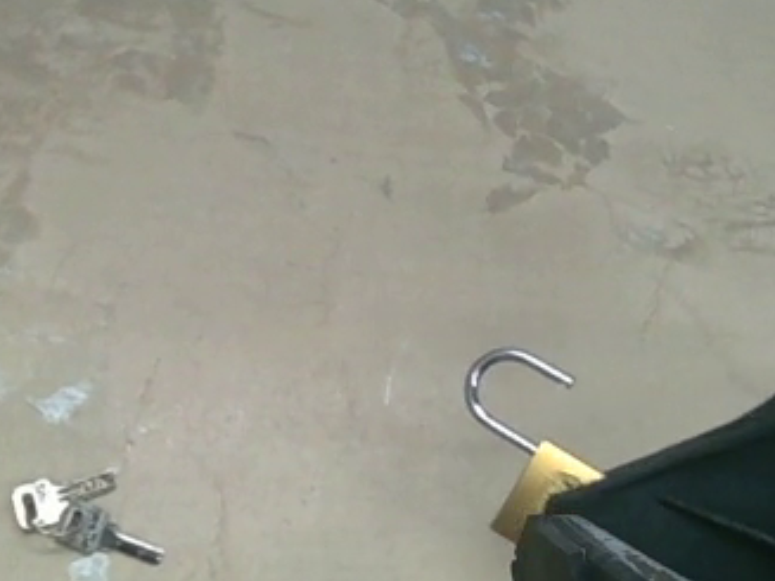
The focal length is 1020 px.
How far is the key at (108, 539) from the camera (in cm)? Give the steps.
Actual size ≈ 3.9 cm
Edges: (64, 517), (155, 563)
Size in the image = √((155 - 64)² + (563 - 517)²) = 102 px
Distance from the camera = focal length × actual size / size in the image = 1020 × 3.9 / 102 = 39.0 cm
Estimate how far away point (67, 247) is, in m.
0.44
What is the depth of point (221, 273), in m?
0.46
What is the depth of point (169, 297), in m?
0.44
